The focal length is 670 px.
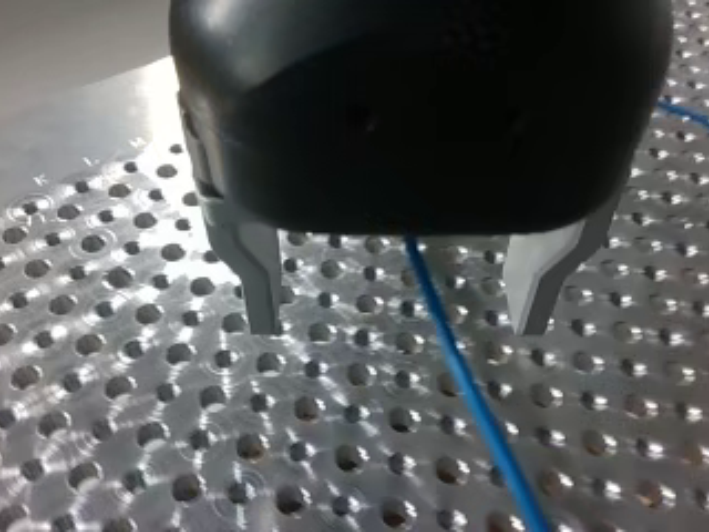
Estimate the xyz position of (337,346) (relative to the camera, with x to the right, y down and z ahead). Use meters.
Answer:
(-0.005, 0.026, 0.215)

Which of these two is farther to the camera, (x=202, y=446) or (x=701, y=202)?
(x=701, y=202)

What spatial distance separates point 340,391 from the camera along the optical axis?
0.20 metres

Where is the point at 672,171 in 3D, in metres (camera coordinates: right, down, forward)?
(0.131, -0.039, 0.282)

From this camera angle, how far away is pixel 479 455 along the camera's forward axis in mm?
192

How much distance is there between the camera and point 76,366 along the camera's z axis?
0.21m

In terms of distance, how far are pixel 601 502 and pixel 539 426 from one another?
26 mm

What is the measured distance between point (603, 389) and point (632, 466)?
0.03 m

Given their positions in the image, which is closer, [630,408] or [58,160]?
[630,408]

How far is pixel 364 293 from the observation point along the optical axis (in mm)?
230

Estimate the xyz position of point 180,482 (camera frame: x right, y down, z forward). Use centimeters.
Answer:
(-4.8, 5.9, 18.3)

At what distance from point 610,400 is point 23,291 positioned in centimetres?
19.3

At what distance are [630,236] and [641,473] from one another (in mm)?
97

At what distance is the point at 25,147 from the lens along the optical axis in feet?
0.90

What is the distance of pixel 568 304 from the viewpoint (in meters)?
0.23

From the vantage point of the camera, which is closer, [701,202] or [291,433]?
[291,433]

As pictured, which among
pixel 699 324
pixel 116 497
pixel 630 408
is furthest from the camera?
pixel 699 324

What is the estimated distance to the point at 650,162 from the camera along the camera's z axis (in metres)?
0.28

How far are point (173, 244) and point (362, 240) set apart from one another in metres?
0.07

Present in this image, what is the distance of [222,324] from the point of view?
219 mm

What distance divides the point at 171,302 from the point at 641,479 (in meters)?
0.15

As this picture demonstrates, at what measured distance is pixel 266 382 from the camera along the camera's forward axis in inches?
8.07

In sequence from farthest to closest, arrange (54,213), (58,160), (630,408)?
(58,160), (54,213), (630,408)
